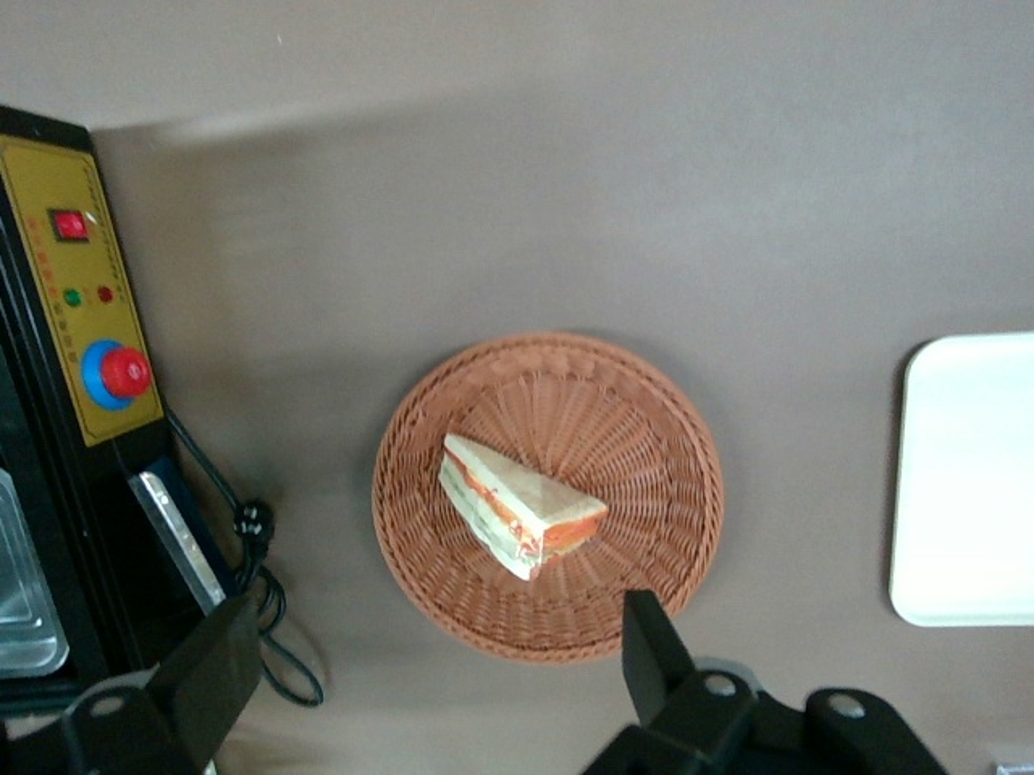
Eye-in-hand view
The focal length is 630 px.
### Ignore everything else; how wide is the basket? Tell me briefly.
29.8 cm

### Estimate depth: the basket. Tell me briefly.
Approximately 55.2 cm.

